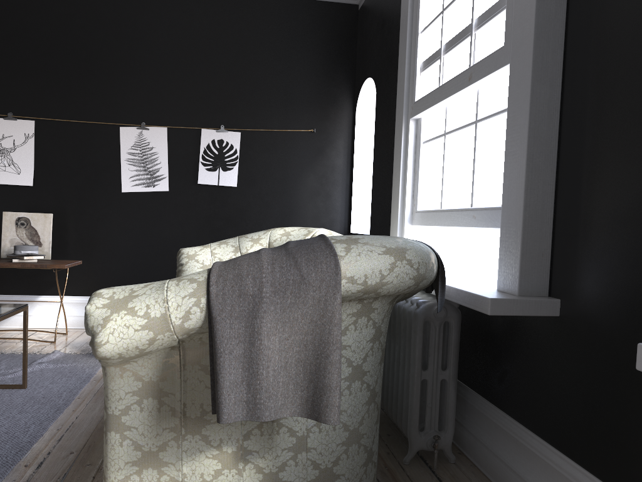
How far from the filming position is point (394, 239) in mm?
1889

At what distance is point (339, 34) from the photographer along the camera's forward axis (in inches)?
234

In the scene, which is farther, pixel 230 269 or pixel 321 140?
pixel 321 140

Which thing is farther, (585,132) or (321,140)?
(321,140)

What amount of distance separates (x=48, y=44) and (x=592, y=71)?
17.2 ft

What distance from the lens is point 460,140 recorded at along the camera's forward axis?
312 centimetres

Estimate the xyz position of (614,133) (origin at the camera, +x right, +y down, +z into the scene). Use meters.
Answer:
(1.01, -0.40, 1.91)

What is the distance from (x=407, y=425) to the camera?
274 cm

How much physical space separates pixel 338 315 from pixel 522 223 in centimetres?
97

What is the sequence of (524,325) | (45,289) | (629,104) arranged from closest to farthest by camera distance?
(629,104)
(524,325)
(45,289)

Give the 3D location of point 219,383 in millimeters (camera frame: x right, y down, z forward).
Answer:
(-291, 374, 1589)

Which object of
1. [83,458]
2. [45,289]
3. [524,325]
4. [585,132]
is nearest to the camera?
[585,132]

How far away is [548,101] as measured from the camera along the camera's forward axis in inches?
86.9

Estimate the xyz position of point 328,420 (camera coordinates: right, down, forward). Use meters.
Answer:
(0.02, 0.51, 1.68)

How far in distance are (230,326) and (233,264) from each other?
0.19 metres

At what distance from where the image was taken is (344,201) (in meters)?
6.06

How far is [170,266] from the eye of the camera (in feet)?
19.0

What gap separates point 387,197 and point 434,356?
6.98 ft

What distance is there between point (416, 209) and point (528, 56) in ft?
5.29

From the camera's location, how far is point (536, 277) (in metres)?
2.24

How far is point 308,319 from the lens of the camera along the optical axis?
1.68 metres

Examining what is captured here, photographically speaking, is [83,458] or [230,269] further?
[83,458]

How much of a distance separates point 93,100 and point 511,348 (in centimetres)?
480
